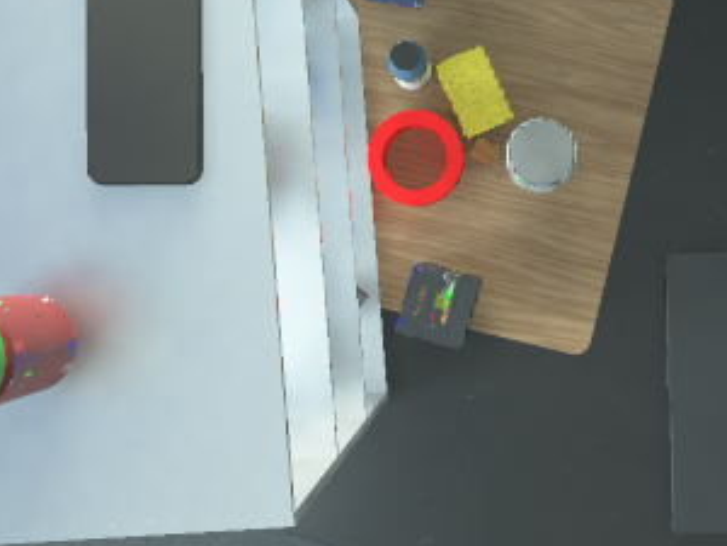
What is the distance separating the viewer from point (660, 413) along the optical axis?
4.797 feet

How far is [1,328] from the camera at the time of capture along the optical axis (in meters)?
0.741

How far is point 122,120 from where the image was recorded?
2.745 ft

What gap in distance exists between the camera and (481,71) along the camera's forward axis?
57.01 inches

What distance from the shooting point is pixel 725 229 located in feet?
4.748

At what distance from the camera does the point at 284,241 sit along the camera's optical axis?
105.6 cm

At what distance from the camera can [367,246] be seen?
4.880 feet

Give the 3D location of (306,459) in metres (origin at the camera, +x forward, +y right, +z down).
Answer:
(1.052, -0.047, 0.156)

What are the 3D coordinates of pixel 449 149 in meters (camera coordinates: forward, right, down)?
(1.433, 0.099, -0.142)

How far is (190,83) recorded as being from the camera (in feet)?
2.726

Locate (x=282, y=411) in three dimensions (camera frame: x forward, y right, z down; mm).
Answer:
(838, -54, 92)

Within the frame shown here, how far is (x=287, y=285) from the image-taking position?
1.057 metres
